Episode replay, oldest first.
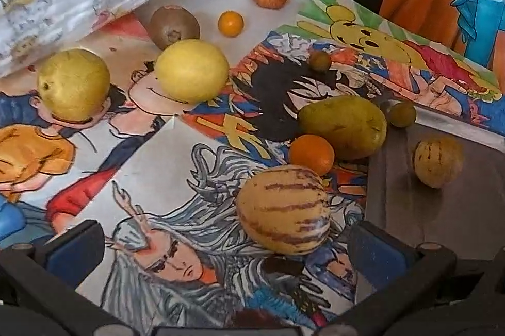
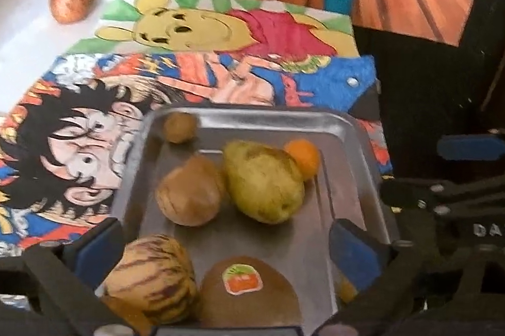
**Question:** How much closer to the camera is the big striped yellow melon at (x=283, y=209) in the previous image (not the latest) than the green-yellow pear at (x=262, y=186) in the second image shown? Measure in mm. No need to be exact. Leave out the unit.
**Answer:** 55

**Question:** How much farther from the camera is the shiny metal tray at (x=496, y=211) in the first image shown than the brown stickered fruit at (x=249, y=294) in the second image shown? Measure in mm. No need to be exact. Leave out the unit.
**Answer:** 97

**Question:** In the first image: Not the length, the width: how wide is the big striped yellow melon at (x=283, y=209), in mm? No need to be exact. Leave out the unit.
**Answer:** 49

